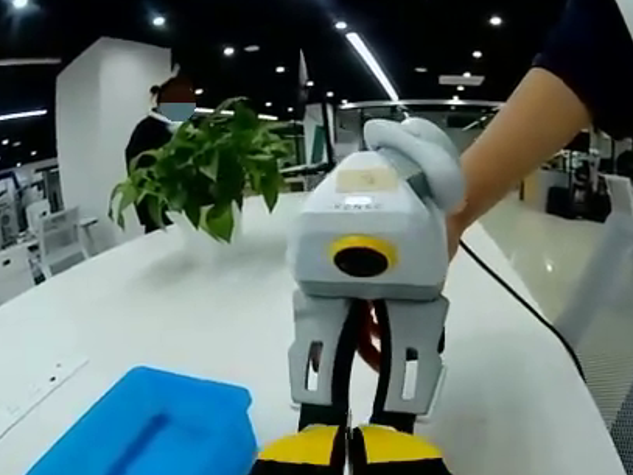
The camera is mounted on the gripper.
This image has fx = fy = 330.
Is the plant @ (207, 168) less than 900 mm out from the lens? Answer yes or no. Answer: Yes
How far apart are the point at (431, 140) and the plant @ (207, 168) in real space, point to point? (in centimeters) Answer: Approx. 47.9 cm
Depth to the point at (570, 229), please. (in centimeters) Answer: Approx. 375.1 cm
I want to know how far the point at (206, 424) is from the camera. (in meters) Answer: Approx. 0.224 m
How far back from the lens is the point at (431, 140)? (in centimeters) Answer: Approx. 13.6 cm
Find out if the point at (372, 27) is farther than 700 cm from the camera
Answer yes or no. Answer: No
